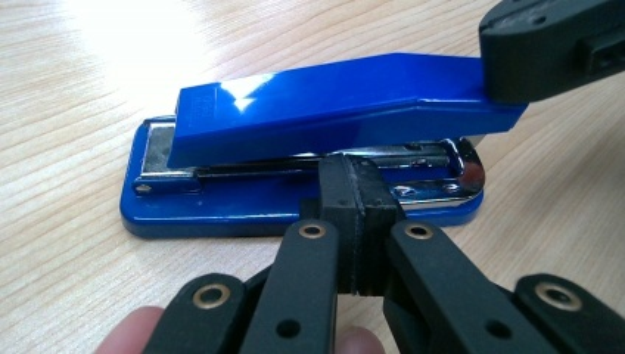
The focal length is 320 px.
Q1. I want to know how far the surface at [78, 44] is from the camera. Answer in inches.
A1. 6.5 in

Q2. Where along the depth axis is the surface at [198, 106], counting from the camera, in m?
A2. 0.098 m

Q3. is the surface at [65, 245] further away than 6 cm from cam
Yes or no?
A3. yes

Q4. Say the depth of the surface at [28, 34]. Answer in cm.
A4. 16.5 cm

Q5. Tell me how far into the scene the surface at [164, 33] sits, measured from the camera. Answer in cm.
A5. 17.6 cm

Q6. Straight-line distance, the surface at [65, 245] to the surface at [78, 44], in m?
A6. 0.115 m

